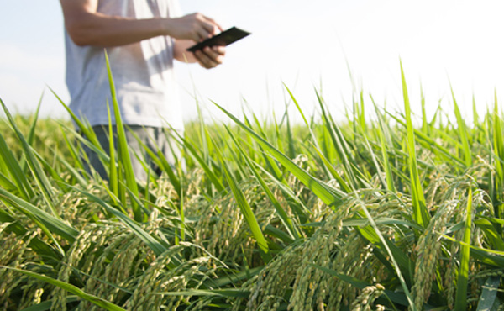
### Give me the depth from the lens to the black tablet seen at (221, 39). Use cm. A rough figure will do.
161 cm or so.

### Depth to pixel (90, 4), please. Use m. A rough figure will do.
It's 1.63 m away.

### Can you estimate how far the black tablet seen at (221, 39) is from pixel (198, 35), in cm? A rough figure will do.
Approximately 7 cm.

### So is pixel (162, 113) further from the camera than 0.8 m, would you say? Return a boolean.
true

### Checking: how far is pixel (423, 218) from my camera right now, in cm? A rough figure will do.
98 cm from the camera.

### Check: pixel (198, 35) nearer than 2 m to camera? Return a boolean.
true

